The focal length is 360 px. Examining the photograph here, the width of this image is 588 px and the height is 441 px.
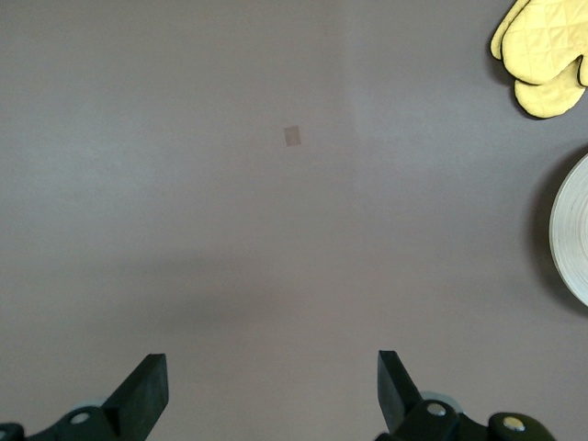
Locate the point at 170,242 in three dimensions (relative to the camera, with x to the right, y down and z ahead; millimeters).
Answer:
(-212, 29, 595)

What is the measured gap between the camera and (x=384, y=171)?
1.868 feet

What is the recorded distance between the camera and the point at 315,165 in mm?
573

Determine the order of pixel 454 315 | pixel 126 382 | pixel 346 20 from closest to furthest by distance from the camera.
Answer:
pixel 126 382 → pixel 346 20 → pixel 454 315

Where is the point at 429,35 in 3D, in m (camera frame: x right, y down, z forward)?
(0.205, -0.293, 0.547)

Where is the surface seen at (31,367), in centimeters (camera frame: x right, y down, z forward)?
(-47.1, 25.5, 62.7)

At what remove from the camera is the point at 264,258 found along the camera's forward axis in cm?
59.0

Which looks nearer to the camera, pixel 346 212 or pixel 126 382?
pixel 126 382

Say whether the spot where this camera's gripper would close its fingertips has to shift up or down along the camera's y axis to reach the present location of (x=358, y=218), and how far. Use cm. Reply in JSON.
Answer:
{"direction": "up", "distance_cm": 7.3}

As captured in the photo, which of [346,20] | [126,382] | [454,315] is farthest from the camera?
[454,315]

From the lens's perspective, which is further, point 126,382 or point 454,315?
point 454,315

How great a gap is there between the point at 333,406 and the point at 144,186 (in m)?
0.49

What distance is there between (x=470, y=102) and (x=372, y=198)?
21.3cm

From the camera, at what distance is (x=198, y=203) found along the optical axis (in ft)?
1.92

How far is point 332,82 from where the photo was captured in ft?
1.83

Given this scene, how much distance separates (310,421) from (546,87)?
25.83 inches

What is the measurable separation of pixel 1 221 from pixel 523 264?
877 mm

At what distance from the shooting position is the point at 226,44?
561 millimetres

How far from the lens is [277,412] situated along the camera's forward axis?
61.5 cm

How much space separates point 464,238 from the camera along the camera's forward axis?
22.59 inches

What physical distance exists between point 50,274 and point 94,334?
0.13 m

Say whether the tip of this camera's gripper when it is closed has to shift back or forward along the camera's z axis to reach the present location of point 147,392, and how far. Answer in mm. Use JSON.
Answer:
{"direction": "back", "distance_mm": 34}

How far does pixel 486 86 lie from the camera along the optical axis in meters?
0.55

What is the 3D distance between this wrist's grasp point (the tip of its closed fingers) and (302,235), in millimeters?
422

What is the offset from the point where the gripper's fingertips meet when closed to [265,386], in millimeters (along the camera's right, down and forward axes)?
(-43, 217, 447)

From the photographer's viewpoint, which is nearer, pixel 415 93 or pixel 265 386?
pixel 415 93

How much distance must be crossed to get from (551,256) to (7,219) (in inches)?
35.79
